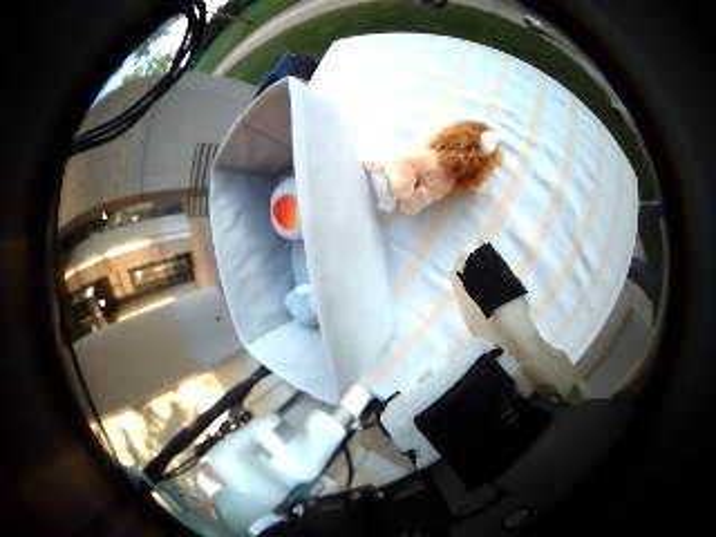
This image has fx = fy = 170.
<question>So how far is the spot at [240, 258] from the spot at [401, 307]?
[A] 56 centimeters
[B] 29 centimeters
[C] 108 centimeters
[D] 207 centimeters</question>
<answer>[B] 29 centimeters</answer>
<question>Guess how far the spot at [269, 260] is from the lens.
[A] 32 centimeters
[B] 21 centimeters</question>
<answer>[A] 32 centimeters</answer>
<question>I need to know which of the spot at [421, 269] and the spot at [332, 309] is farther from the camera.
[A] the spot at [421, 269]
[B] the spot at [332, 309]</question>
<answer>[A] the spot at [421, 269]</answer>
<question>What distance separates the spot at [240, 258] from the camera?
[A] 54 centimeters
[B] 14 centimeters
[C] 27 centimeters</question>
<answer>[C] 27 centimeters</answer>
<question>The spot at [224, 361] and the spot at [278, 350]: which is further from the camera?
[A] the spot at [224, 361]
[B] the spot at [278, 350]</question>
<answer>[A] the spot at [224, 361]</answer>
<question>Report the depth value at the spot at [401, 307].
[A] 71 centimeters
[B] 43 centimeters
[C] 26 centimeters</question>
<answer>[C] 26 centimeters</answer>
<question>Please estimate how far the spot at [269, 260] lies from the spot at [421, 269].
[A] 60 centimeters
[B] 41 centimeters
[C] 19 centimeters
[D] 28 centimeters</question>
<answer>[D] 28 centimeters</answer>
